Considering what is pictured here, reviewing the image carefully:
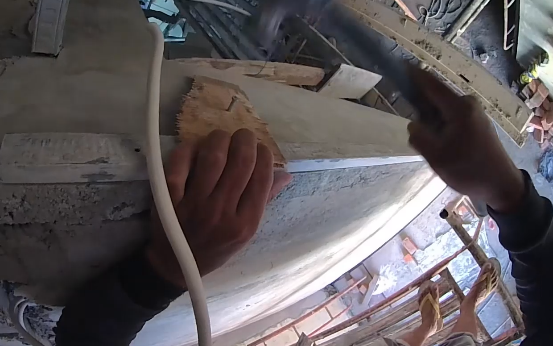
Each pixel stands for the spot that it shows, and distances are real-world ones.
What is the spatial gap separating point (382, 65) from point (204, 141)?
0.512 feet

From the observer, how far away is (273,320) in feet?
8.776

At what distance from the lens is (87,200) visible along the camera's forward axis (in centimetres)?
15.7

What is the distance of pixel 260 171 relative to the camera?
197 millimetres

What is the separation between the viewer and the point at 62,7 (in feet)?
0.596

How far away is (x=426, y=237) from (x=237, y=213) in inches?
114.71

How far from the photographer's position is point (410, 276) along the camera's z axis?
2.593 m

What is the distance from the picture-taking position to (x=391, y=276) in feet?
9.085

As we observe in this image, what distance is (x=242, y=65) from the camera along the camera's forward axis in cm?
56.0

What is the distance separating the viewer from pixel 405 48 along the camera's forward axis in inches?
38.44

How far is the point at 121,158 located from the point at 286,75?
1.933 feet

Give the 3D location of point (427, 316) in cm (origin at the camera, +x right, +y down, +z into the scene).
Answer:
(63.5, 59.9, 89.3)

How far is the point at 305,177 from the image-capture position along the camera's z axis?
0.308 m

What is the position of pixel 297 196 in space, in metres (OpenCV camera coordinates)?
(0.027, 0.029, 0.341)

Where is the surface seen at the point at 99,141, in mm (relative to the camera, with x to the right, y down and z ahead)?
(-119, -19, 156)
